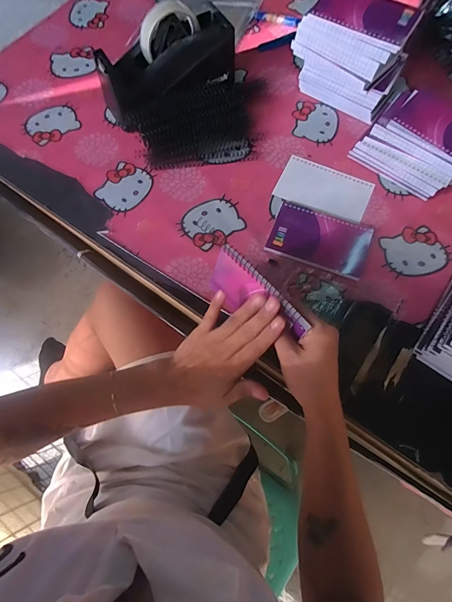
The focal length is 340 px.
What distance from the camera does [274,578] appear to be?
0.57m

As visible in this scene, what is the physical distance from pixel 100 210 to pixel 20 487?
0.89m

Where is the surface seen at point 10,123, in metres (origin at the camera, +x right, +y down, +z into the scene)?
(-0.348, -0.287, 0.552)

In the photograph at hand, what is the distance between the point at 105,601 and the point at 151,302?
12.90 inches

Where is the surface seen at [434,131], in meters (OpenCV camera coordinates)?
(0.286, -0.232, 0.469)

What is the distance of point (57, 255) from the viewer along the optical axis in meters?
1.48

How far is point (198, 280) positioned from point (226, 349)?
113 mm

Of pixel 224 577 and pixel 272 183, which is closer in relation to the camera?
pixel 224 577

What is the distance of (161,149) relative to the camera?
0.52 meters

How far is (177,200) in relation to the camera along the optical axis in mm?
496

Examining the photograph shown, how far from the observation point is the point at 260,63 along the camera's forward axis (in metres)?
0.59

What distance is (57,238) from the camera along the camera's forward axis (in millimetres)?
513

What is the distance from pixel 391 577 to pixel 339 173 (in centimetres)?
132.1

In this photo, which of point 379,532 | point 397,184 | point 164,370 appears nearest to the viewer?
point 164,370

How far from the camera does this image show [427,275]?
452 millimetres

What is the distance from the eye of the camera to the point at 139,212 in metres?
0.49

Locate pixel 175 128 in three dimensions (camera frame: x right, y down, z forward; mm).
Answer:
(-76, -262, 518)

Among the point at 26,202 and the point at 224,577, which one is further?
the point at 26,202

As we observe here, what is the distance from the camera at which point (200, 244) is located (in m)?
0.47

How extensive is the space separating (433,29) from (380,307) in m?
0.47

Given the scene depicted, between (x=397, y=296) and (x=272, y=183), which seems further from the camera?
(x=272, y=183)

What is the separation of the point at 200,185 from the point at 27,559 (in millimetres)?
452

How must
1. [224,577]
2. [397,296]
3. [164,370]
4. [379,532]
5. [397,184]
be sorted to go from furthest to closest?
[379,532] > [397,184] > [397,296] > [164,370] > [224,577]
